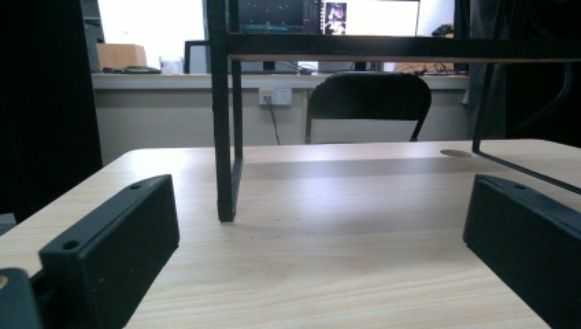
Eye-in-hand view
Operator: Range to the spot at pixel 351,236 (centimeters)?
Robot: Roughly 20.1cm.
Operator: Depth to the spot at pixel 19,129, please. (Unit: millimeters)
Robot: Roughly 1030mm.
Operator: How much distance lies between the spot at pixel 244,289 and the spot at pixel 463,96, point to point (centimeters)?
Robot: Roughly 164.5cm.
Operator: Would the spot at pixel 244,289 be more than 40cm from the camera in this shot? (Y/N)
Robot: N.
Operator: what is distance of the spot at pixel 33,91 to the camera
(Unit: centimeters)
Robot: Roughly 102.3cm.
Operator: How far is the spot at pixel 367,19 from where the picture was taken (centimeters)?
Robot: Roughly 176.3cm.
